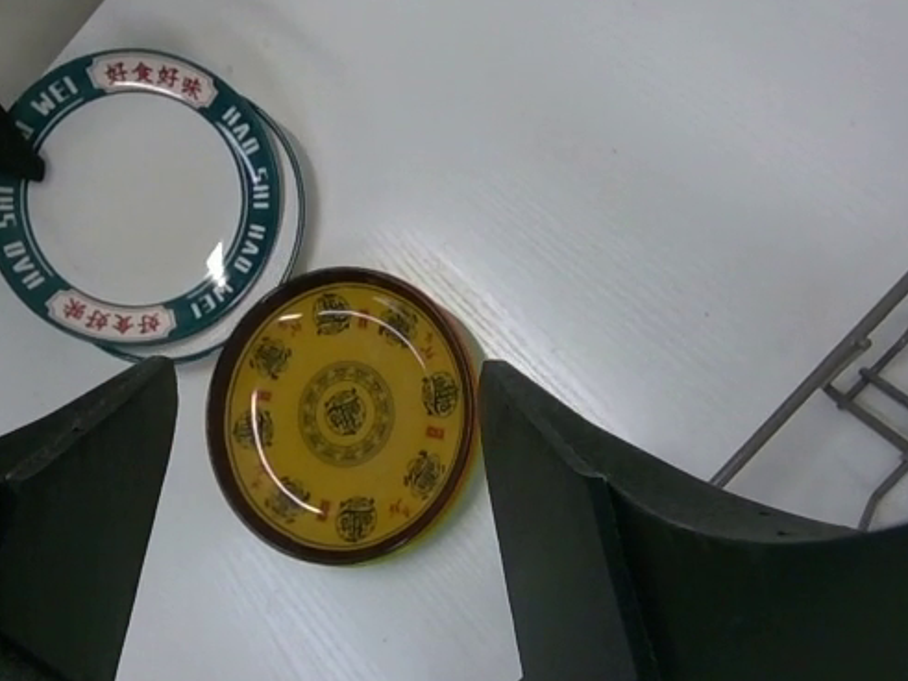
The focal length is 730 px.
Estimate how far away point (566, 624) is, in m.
0.087
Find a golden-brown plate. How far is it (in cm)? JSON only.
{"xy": [343, 396], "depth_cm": 38.4}
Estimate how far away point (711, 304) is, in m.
0.337
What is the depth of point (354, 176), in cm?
43.6
